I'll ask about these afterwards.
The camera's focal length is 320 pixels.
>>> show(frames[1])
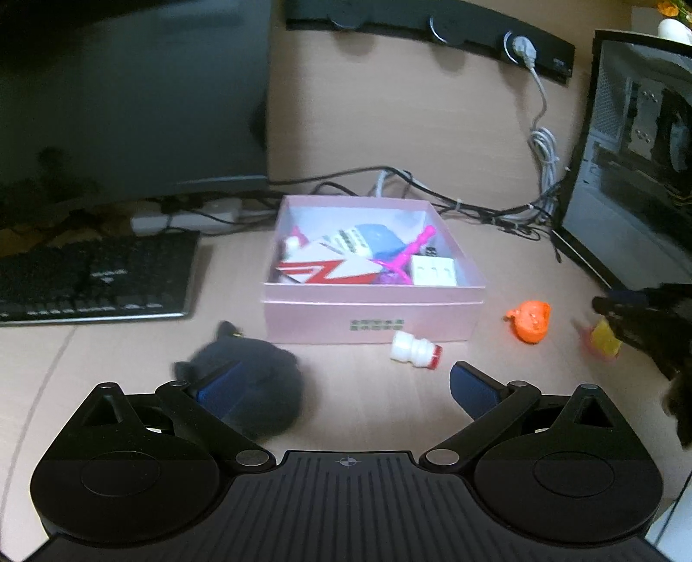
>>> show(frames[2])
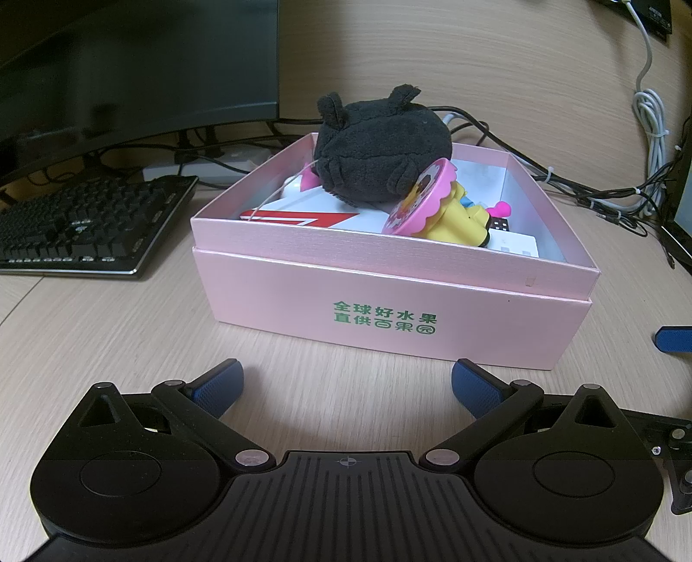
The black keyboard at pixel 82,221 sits 25 cm from the camera.
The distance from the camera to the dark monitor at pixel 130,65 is 23 cm.
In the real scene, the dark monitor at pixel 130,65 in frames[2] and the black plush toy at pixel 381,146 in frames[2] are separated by 31 cm, point to point.
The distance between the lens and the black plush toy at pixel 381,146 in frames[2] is 17 cm.
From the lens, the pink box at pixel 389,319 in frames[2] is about 15 cm away.
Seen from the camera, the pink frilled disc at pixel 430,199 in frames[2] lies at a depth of 14 cm.
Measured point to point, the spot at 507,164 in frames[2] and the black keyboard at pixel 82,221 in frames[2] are 42 cm apart.
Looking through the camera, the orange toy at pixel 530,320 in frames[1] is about 30 cm away.
